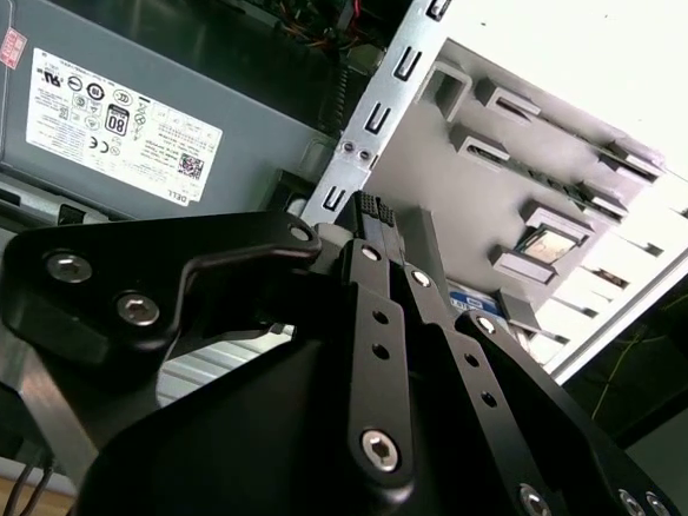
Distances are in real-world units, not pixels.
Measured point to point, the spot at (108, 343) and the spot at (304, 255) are 5.3 cm apart.
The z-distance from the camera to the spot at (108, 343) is 6.6 cm.
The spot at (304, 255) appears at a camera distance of 11.1 cm.
